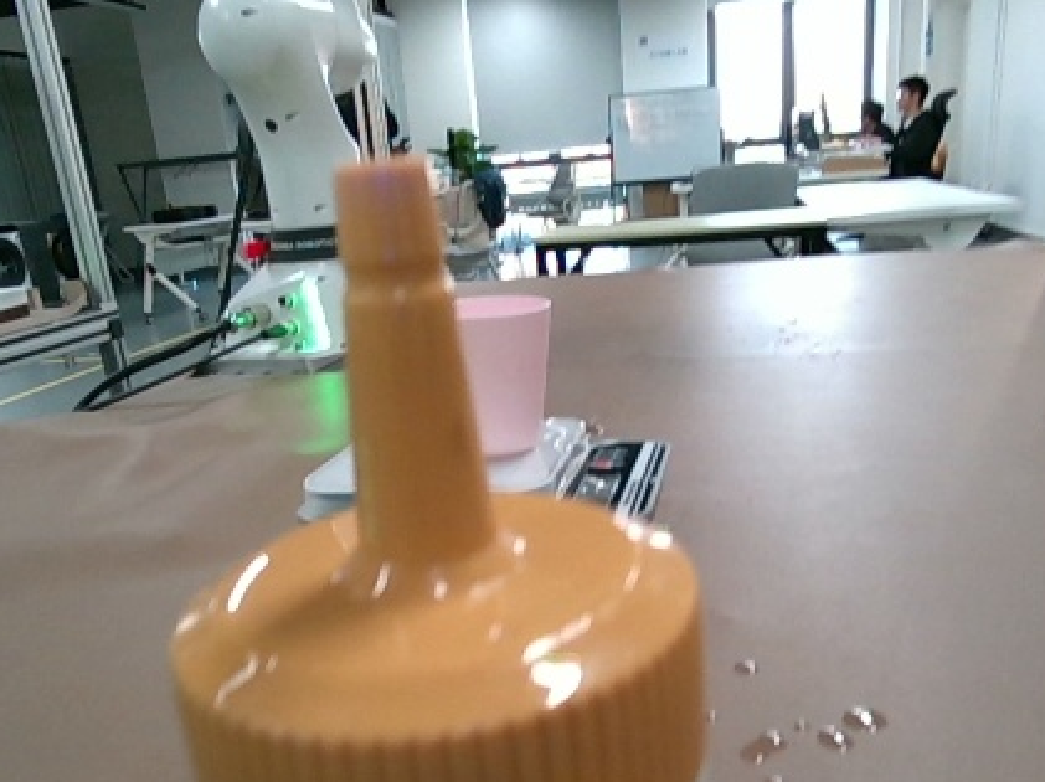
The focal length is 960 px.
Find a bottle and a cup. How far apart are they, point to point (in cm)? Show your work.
Bottle: pixel (443, 691), depth ≈ 7.4 cm
Cup: pixel (502, 331), depth ≈ 52.2 cm
Offset across the image ≈ 11.3 cm
Depth offset = 52.2 - 7.4 = 44.8 cm
Total distance = √(offset across the image² + depth offset²) = √(11.3² + 44.8²) = 46.2 cm
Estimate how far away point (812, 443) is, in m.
0.664
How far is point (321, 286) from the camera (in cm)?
107.2
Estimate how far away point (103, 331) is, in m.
1.956
